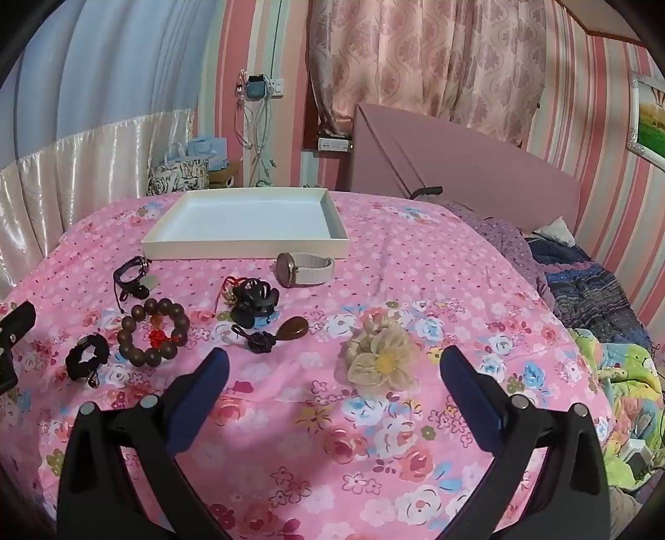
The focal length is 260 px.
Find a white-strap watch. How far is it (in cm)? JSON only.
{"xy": [296, 268], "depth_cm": 31.4}
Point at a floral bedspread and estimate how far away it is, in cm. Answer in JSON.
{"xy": [291, 456], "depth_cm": 15.8}
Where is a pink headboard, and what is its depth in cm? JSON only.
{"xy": [402, 150], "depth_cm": 109.9}
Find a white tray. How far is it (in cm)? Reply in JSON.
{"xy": [239, 222], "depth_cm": 46.5}
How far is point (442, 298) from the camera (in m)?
0.337
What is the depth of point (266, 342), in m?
0.234
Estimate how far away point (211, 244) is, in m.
0.345
